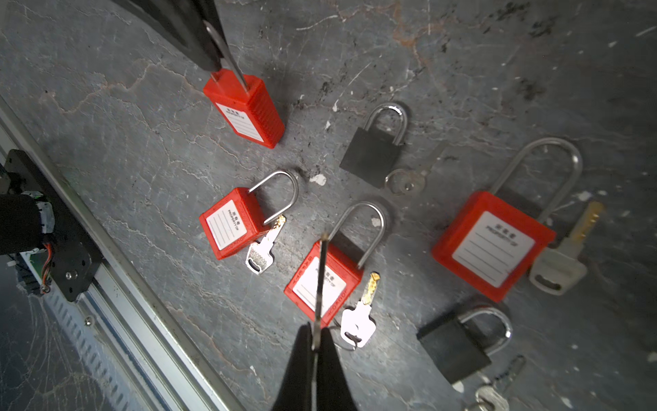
If the black padlock at pixel column 375, row 149 tows the key at pixel column 258, row 256 behind it, which way is the pair heading in the image, right or left?
Right.
After swapping the key at pixel column 258, row 256 with the black padlock at pixel column 375, row 149, is the key at pixel column 258, row 256 on the right or left side of the black padlock at pixel column 375, row 149, as seen by the camera?
Right.
